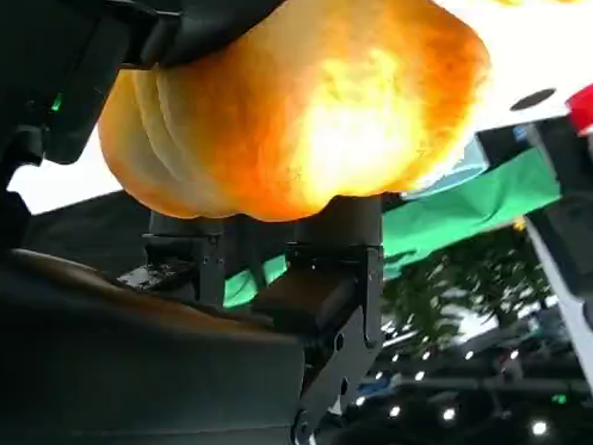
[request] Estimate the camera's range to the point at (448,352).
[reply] It's 4.55 m away.
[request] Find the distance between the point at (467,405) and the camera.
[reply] It's roughly 4.49 m from the lens.
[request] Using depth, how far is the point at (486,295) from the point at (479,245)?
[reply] roughly 0.48 m
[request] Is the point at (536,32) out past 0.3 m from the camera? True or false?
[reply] True.
